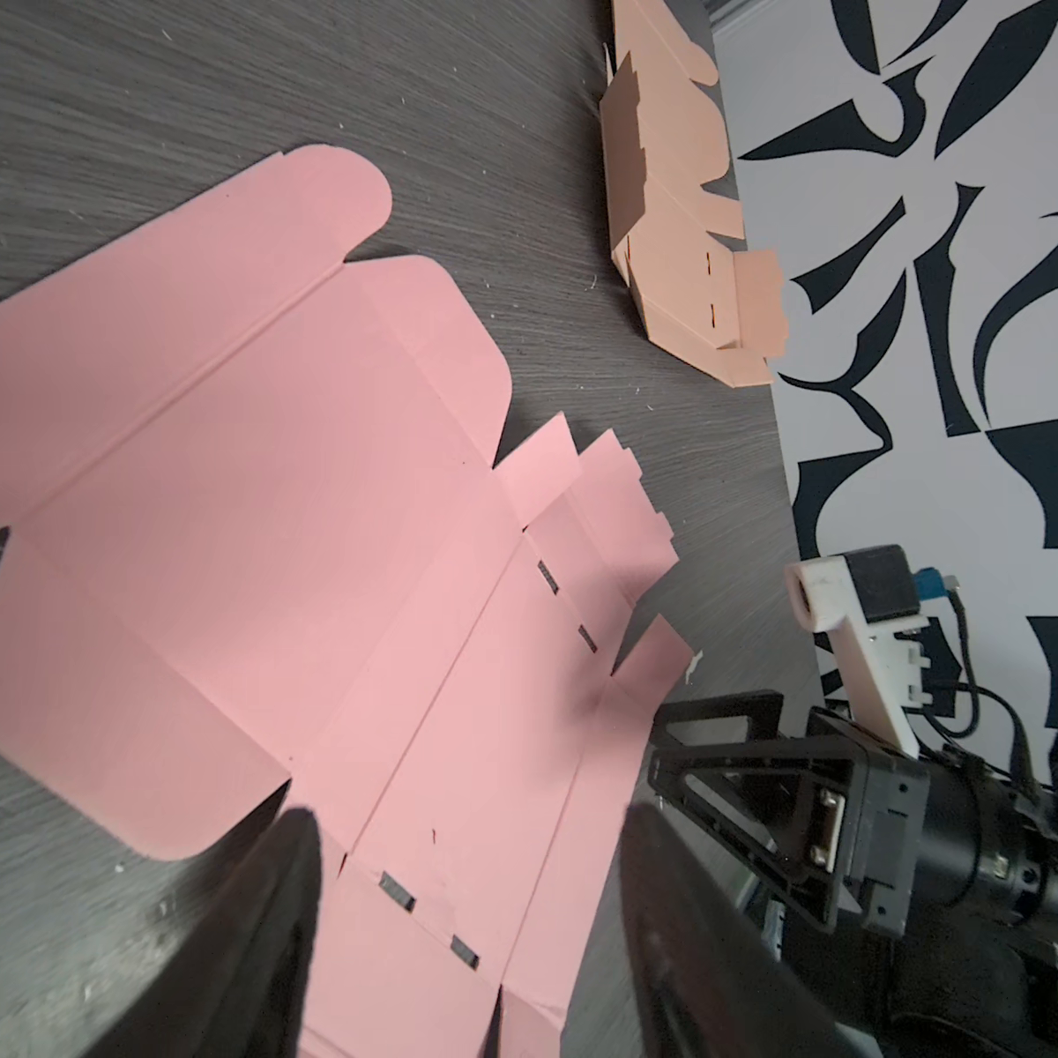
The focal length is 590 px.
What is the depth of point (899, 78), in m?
0.562
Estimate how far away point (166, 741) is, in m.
0.163
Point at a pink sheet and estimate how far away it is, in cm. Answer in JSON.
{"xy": [329, 607], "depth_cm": 20.7}
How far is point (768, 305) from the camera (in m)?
0.530
